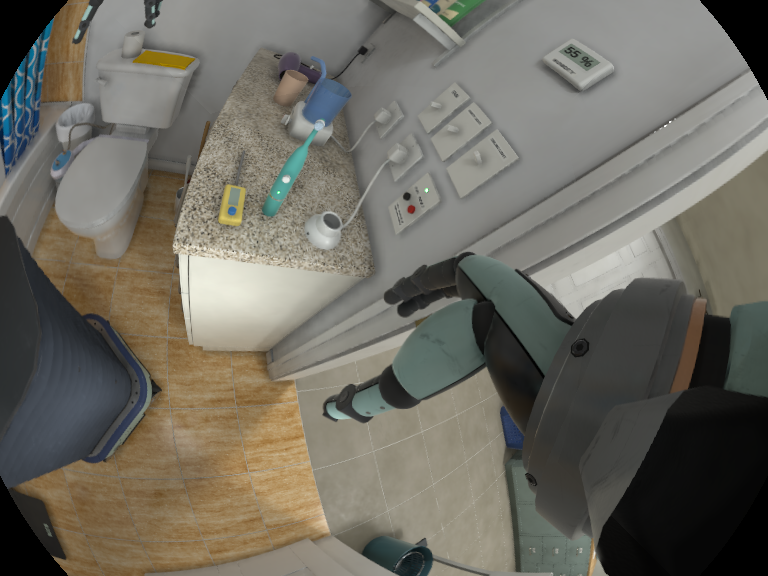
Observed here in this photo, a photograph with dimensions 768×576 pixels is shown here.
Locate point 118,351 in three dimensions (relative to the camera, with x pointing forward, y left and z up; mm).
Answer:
(507, 879, -210)

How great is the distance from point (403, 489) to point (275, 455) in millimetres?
808

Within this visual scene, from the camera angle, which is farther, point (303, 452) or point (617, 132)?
point (303, 452)

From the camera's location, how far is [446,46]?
385 mm

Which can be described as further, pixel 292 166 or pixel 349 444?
pixel 349 444

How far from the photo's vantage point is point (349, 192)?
587mm

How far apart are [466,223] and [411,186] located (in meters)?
0.15

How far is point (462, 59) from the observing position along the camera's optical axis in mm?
380

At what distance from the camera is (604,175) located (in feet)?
0.67

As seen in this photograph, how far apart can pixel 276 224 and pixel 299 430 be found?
1022 millimetres

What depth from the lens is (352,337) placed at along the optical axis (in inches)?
22.29

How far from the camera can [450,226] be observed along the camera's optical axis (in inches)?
15.73

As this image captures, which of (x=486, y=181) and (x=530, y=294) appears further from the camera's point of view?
(x=486, y=181)

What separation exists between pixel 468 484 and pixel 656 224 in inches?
82.47

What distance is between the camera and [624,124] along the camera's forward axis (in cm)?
17.7

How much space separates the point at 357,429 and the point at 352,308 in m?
0.96

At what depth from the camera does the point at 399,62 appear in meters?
0.55

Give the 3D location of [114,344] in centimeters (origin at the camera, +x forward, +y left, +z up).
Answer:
(50.3, 89.8, -18.8)

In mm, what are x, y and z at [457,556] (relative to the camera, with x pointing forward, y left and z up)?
(1127, -558, -2040)

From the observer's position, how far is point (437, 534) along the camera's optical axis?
45.55 inches

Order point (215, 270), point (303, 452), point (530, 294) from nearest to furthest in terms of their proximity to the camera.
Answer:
point (530, 294), point (215, 270), point (303, 452)

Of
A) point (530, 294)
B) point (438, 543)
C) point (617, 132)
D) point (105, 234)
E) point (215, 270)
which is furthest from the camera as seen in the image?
point (438, 543)

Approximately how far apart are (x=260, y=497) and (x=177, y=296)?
975 millimetres
